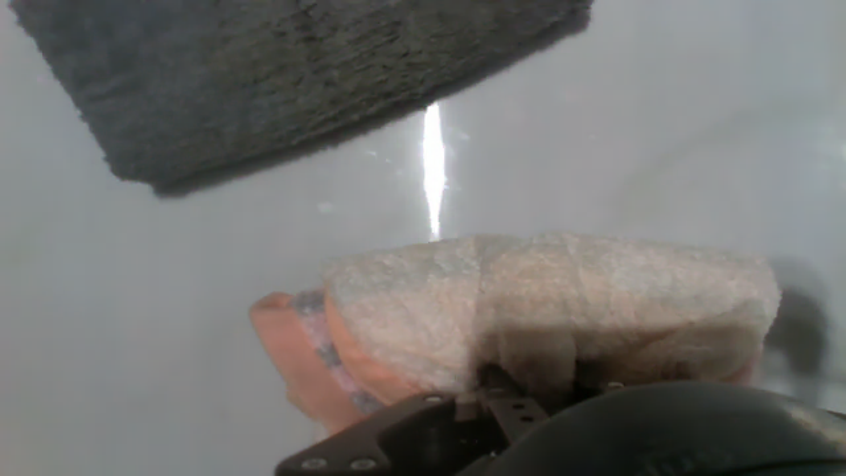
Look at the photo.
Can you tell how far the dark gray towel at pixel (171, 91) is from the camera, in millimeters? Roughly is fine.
209
